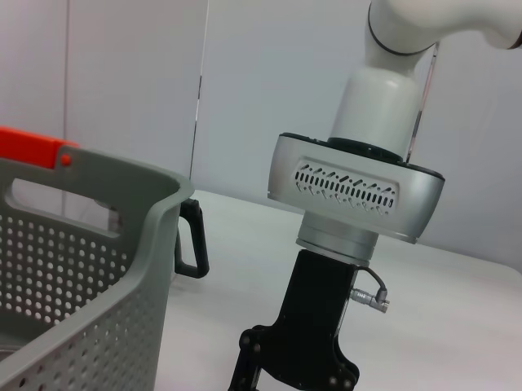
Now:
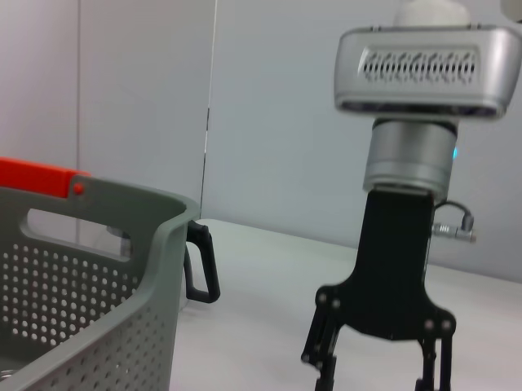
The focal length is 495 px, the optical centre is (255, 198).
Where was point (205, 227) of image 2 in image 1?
[196, 202]
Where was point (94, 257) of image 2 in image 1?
[81, 232]
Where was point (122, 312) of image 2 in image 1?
[112, 296]
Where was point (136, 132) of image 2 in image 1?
[126, 99]
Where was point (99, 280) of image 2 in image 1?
[87, 255]
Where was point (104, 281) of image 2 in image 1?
[92, 256]
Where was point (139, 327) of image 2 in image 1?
[128, 311]
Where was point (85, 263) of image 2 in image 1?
[72, 237]
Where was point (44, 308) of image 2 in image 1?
[29, 281]
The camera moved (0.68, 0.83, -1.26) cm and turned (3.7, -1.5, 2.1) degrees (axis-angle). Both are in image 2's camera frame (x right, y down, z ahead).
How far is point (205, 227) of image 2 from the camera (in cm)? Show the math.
Match in image 1: (196, 202)
Lens distortion: small
With the camera's turn undone = (196, 202) rotated by (-3.7, 1.5, -2.1) degrees = (210, 236)
Disparity in y = 236 - 227 = 9 px, too small to triangulate
Estimated depth ≈ 56.8 cm
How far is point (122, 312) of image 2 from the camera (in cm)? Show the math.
Match in image 1: (112, 296)
Lens distortion: small
With the camera's turn undone = (112, 296) rotated by (-3.7, 1.5, -2.1) degrees = (128, 334)
Disparity in y = 334 - 312 = 22 px
Pixels from centre = 334 - 198 = 136 px
Depth = (focal length · move down - pixels from centre · move ahead) / disparity = (495 · 0.83 - 136 · (-1.26)) / 22 = (410.85 - (-171.36)) / 22 = 582.21 / 22 = 26.5 cm
